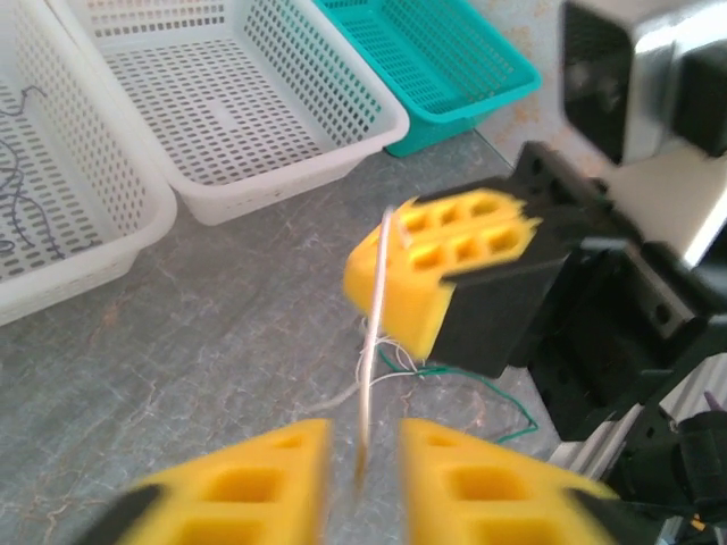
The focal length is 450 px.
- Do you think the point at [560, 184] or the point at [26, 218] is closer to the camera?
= point at [560, 184]
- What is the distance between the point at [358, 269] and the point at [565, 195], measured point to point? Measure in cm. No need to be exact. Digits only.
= 8
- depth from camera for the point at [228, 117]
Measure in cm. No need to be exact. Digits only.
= 53
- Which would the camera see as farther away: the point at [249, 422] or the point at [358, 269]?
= point at [249, 422]
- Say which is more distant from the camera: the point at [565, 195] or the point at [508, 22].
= point at [508, 22]
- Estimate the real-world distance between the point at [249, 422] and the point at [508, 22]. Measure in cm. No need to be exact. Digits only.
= 66
